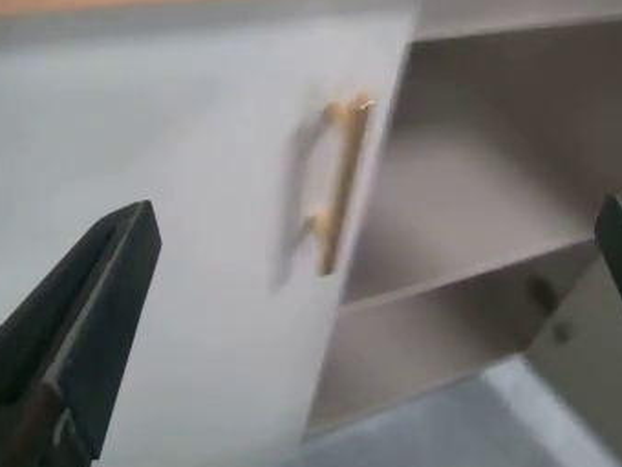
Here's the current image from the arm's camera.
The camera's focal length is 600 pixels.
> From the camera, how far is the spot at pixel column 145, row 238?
119 millimetres
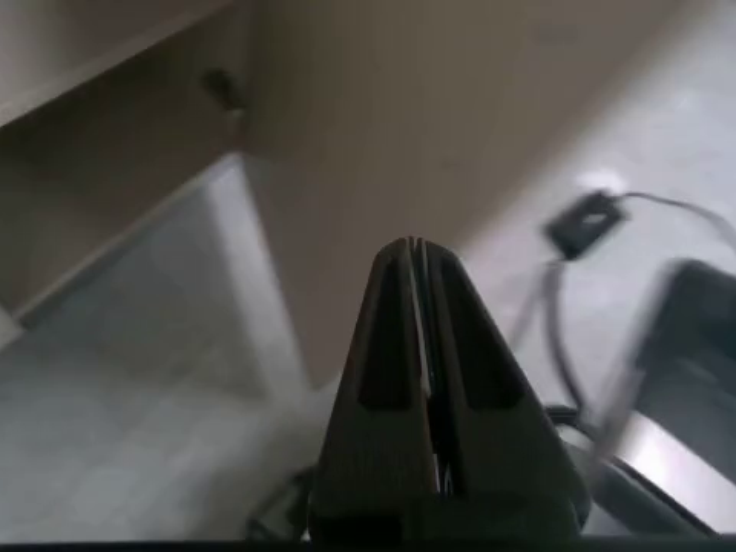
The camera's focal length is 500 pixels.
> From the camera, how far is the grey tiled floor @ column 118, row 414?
662 millimetres
